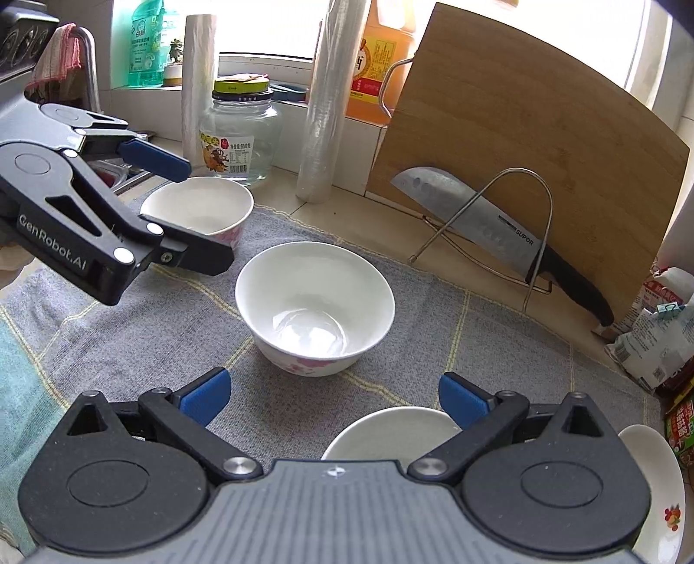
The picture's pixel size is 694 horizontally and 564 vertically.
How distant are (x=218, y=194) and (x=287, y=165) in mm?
184

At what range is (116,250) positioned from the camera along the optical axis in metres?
0.084

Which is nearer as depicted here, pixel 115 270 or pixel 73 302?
pixel 115 270

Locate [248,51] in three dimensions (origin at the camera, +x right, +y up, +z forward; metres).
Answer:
(-0.178, 0.500, 0.499)

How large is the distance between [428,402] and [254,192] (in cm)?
33.9

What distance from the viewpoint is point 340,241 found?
0.356 metres

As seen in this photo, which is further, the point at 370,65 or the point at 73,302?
the point at 370,65

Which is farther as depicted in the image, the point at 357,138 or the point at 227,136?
the point at 357,138

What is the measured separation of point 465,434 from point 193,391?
0.276ft

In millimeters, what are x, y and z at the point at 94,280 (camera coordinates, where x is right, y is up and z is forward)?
(-78, 6, 83)

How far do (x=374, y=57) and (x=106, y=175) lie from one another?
0.456 meters

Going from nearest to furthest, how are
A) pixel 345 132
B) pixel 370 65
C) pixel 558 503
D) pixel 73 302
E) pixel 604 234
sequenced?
pixel 558 503, pixel 73 302, pixel 604 234, pixel 370 65, pixel 345 132

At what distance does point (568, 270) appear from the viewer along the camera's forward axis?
272mm

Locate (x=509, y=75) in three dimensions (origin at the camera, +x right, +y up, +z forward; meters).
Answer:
(0.180, 0.231, 0.240)

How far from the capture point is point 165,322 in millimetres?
240

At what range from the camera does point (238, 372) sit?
225 millimetres

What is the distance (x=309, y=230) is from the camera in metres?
0.350

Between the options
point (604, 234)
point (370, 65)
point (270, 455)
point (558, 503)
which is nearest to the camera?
point (558, 503)

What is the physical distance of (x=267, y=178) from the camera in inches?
17.55

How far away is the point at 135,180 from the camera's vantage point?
0.388 m

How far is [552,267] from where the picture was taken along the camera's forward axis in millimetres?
279

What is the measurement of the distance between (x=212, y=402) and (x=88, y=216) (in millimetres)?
80

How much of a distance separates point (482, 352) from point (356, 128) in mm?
318
